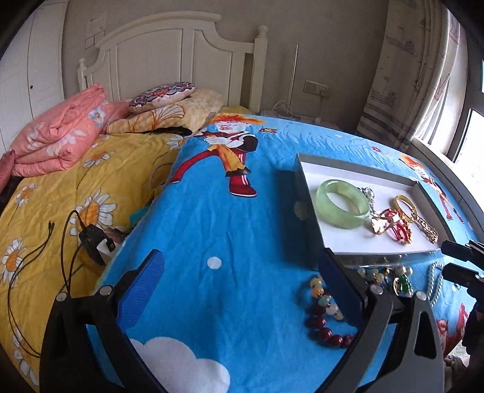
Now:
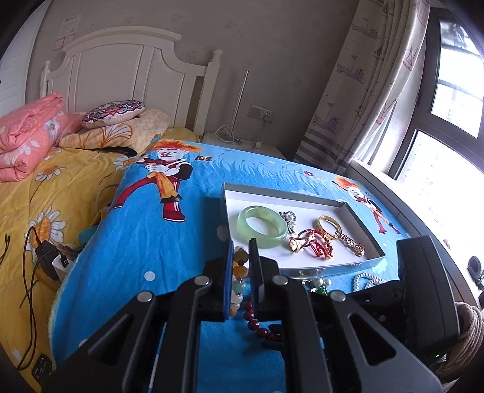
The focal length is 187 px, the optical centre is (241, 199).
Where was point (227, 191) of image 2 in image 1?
[303, 163]
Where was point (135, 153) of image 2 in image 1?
[189, 132]
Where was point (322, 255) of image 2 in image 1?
[402, 239]
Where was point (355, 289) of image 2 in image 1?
[430, 280]
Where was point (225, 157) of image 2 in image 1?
[290, 130]
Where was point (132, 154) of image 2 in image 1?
[187, 133]
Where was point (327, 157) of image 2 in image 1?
[388, 134]
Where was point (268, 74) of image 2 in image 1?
[318, 47]
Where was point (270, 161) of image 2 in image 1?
[336, 135]
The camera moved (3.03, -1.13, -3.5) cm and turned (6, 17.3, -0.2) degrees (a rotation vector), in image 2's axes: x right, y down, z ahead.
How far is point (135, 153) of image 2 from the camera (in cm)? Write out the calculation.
Match in image 1: (189, 132)
Lens distortion: too large to triangulate
Depth by eye ≈ 71.6 cm
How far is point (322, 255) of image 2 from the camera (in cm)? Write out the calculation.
Match in image 1: (402, 239)
Lens distortion: too large to triangulate
Depth by eye ≈ 27.0 cm
